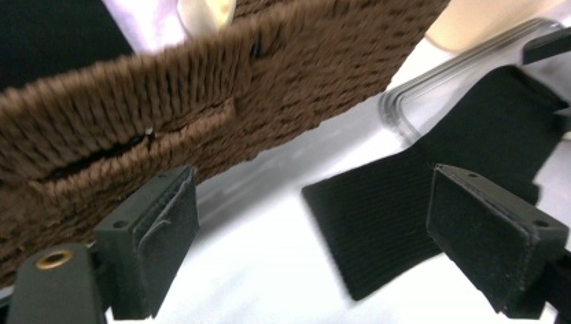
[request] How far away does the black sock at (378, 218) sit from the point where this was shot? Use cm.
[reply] I'd estimate 20 cm.
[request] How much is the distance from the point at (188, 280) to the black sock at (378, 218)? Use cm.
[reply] The distance is about 12 cm.
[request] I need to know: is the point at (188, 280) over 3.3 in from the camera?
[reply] yes
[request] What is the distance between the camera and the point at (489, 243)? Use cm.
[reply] It's about 7 cm away.
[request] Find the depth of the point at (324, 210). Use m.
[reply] I'd say 0.19 m.
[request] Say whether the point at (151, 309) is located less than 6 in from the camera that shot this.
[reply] yes
